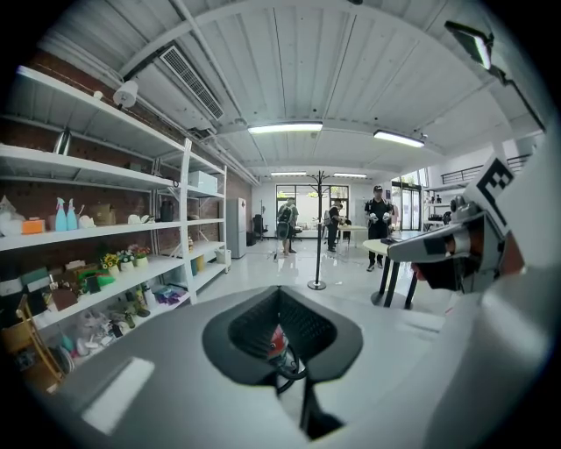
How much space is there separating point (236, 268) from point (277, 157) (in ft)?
10.470

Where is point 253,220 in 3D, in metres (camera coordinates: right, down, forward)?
(-1.051, -0.205, 5.382)

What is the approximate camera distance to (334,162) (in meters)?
3.632

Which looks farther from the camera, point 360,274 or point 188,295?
point 360,274

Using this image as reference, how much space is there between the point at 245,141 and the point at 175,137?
1.586m

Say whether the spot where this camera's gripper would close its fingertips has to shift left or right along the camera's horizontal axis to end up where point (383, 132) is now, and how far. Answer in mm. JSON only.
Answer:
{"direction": "right", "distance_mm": 1648}

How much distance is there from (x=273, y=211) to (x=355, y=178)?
3802 mm

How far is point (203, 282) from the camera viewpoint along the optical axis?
1517 mm

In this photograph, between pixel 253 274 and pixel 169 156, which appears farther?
pixel 253 274

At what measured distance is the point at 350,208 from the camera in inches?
203.83

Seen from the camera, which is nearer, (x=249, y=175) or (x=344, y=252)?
(x=344, y=252)

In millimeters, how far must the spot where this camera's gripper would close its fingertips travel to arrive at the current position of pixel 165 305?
1561

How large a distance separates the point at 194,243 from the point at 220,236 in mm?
1014

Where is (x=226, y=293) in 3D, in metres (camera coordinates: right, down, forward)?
(-0.702, 0.905, 1.587)

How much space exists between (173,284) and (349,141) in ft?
13.709

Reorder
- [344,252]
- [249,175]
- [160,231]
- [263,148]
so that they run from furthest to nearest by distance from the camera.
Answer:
[249,175] > [344,252] > [263,148] > [160,231]

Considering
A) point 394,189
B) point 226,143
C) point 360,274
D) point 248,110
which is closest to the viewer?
point 248,110

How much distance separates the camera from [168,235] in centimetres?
160.1

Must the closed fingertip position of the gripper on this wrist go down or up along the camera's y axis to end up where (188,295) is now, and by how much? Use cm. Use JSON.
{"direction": "down", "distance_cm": 72.1}

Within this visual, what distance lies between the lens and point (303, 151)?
10.530ft

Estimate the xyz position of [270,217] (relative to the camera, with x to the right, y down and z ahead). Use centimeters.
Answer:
(-36.7, -31.3, 542.1)

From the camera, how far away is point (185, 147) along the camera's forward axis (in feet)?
3.702

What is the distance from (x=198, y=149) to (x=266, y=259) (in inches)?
109.18

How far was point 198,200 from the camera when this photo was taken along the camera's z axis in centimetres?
220.8

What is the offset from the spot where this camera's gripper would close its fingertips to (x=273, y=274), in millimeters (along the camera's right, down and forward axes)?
(-118, 810, 2119)

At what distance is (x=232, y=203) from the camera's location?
2.873m

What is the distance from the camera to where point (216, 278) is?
198.1 centimetres
